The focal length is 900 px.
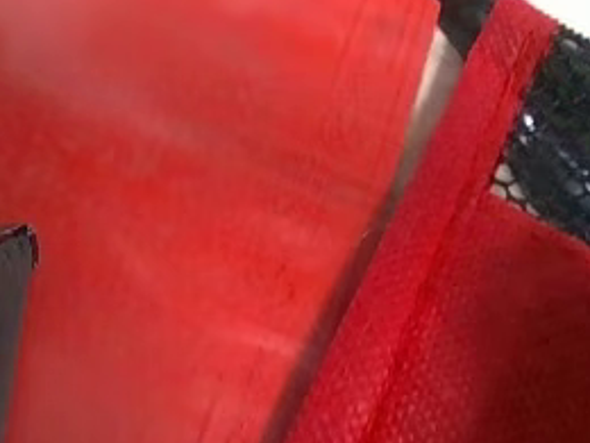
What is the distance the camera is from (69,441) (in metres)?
0.099

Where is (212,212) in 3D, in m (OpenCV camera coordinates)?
(-0.011, -0.001, 0.115)

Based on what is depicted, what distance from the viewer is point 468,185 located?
0.395 feet

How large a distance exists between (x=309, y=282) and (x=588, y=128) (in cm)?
4.8

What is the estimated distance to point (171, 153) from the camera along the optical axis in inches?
4.65

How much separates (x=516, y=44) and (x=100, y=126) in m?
0.063

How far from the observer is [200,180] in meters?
0.117

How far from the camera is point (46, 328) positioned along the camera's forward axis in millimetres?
104

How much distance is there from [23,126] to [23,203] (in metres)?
0.013

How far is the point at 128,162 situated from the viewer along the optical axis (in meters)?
0.117

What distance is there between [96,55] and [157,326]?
0.043 meters

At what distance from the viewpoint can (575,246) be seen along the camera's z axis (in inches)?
4.64

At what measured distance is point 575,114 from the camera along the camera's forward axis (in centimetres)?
13.0

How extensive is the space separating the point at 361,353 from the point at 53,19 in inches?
2.71

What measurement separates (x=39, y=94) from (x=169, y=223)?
2.8 cm

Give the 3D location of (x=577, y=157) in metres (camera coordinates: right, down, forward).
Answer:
(0.039, -0.009, 0.126)

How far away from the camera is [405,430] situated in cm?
10.2

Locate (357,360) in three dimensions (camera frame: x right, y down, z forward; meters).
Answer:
(0.007, 0.016, 0.105)
